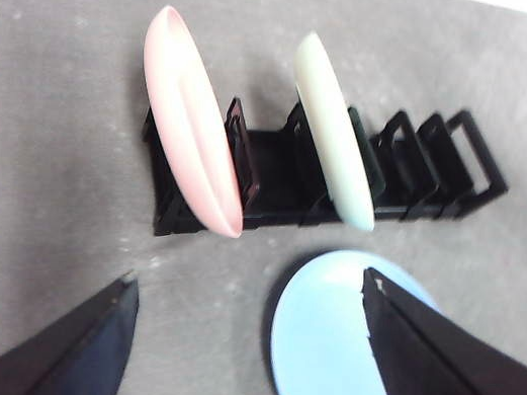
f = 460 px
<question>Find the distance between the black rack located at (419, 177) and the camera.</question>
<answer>20.8 in</answer>
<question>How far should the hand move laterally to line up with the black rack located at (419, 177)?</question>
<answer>right 7.5 in</answer>
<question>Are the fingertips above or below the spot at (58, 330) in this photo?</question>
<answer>above</answer>
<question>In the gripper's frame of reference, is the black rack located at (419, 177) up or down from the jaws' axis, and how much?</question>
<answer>down 4.6 in</answer>
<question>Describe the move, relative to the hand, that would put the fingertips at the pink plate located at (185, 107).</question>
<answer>left 1.8 in; up 0.2 in; forward 8.0 in</answer>
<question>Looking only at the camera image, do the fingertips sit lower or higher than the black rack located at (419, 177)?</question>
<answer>lower</answer>
